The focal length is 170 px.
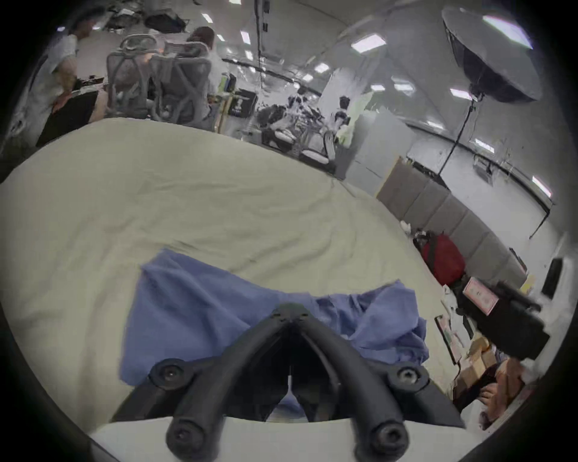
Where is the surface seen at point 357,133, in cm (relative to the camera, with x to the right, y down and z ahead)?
(139.1, -201.1, 298.1)

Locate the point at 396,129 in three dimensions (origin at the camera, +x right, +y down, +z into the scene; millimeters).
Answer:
(2022, -1928, 2438)

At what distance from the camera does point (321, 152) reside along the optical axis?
3.105 meters

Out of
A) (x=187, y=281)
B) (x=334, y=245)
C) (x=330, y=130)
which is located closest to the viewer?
(x=187, y=281)

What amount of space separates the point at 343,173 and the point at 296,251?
3249 mm

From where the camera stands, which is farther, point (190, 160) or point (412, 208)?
point (412, 208)

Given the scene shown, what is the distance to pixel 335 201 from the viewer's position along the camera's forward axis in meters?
0.653

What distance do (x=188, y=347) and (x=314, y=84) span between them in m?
7.846

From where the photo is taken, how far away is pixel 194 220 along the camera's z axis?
10.14 inches

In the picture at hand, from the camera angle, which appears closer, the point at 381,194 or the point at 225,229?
the point at 225,229

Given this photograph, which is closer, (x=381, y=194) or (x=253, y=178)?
(x=253, y=178)

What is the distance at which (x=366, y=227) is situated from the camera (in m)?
0.590

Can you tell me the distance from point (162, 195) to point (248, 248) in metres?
0.202

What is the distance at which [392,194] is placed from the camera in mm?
1058

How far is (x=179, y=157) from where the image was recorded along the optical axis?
40.8cm

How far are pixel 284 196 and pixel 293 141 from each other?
3.541 meters

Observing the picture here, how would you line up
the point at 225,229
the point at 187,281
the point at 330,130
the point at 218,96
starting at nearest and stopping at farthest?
1. the point at 187,281
2. the point at 225,229
3. the point at 218,96
4. the point at 330,130

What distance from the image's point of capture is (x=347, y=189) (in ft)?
3.039

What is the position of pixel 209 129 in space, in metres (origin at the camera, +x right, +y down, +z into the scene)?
(-0.701, -0.899, 1.233)

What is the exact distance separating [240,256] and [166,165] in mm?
336

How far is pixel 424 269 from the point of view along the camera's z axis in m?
0.572

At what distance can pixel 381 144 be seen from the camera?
266.5 cm

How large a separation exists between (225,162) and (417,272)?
771 mm
